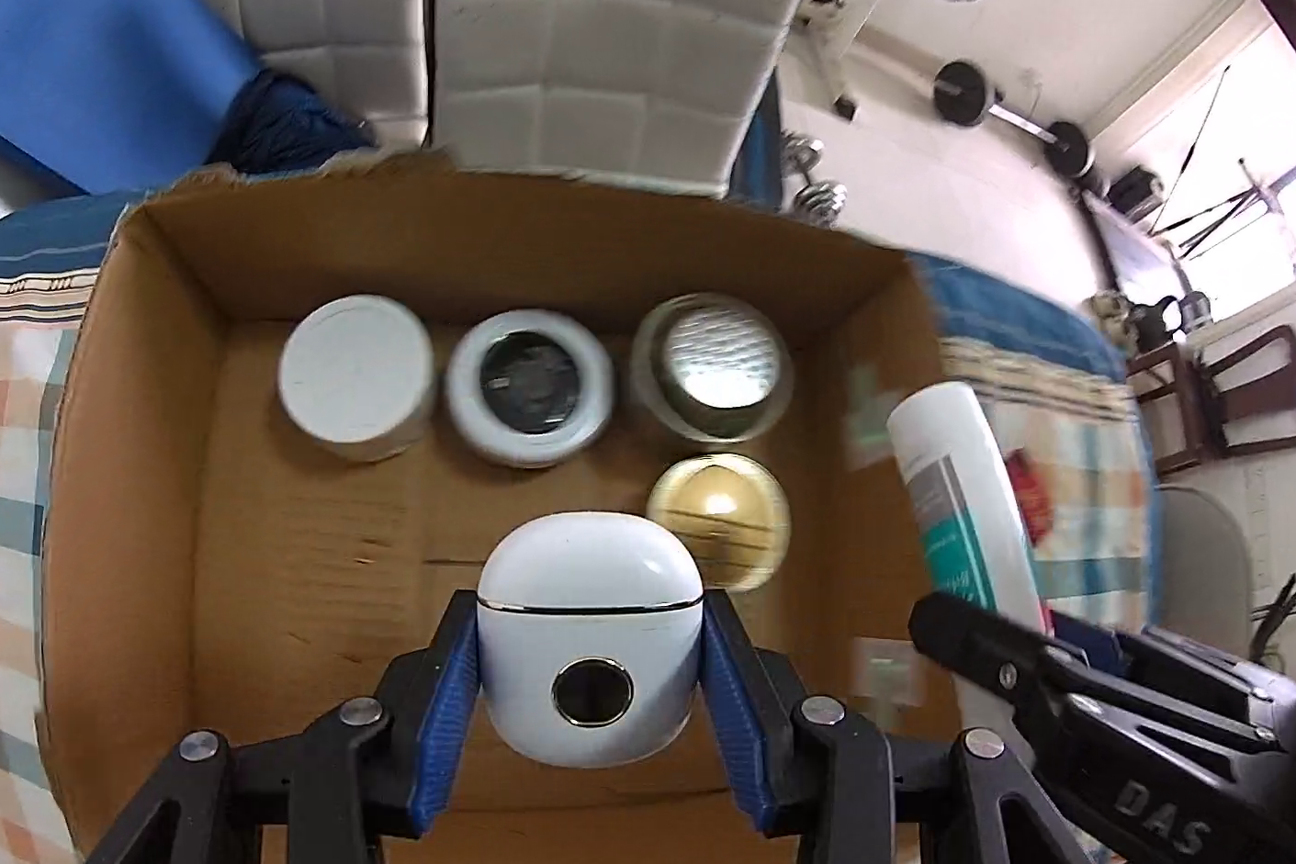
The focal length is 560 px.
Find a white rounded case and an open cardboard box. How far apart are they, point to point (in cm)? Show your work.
White rounded case: at (592, 640), depth ≈ 10.2 cm
Open cardboard box: at (152, 491), depth ≈ 18.6 cm
Offset in the image plane ≈ 18.7 cm
Depth offset = 18.6 - 10.2 = 8.4 cm
Total distance = √(offset in the image plane² + depth offset²) = √(18.7² + 8.4²) = 20.5 cm
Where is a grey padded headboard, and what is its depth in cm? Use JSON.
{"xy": [583, 32], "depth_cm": 48.5}
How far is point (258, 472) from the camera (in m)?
0.23
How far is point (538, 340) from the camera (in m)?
0.25
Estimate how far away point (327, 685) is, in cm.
22.0
